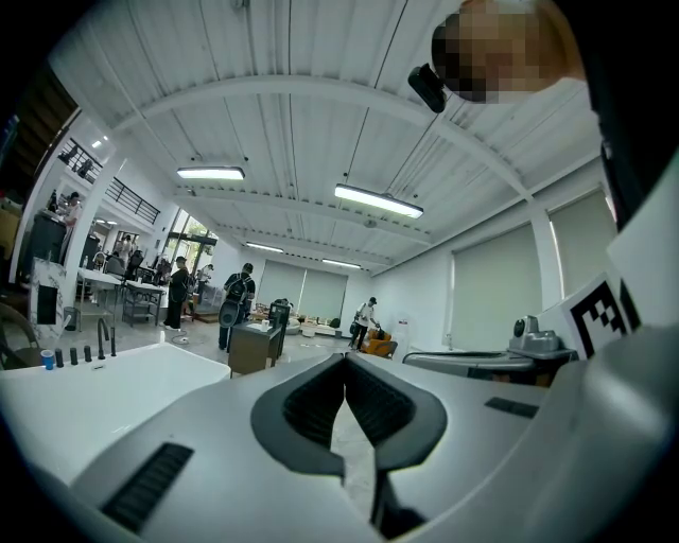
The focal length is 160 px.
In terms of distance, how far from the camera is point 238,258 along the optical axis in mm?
4715

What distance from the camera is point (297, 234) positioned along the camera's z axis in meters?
4.12

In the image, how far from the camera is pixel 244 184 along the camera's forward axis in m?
2.30

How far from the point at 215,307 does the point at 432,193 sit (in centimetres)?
670.7

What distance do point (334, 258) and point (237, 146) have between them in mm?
3613

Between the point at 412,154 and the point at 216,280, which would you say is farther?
the point at 216,280

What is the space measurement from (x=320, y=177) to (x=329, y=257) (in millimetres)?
2841

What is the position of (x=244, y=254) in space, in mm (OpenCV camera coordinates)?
(-3219, -654, 4753)

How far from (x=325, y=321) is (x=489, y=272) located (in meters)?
4.51

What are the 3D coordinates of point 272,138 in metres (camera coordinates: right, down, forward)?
(-0.838, -1.605, 1.473)

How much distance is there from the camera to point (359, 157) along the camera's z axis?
5.443ft

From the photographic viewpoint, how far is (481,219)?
190.0 cm

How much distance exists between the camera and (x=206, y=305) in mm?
4527

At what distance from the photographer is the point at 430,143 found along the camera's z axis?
4.191 feet

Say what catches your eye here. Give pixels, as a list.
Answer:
- tub (86, 392)

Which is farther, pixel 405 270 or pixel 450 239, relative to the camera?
pixel 405 270

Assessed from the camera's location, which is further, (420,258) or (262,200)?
(420,258)

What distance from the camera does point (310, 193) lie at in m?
2.46
